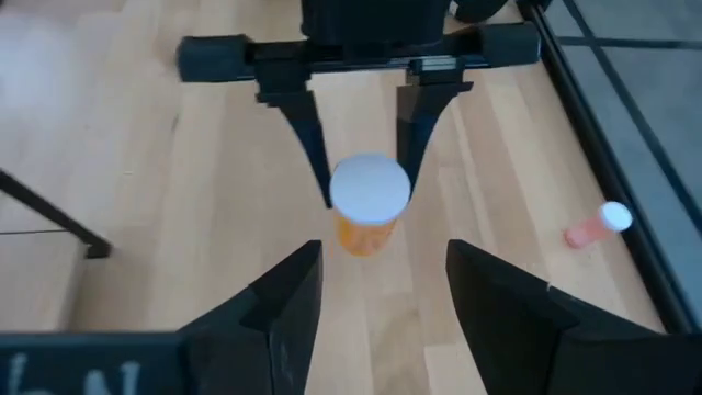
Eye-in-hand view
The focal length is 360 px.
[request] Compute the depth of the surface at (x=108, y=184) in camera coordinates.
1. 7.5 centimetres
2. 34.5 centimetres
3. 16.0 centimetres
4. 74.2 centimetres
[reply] 2. 34.5 centimetres
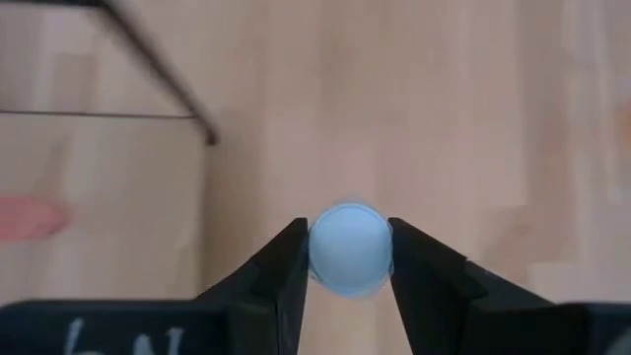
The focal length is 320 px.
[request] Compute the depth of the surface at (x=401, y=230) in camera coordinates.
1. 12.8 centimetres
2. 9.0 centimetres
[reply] 2. 9.0 centimetres
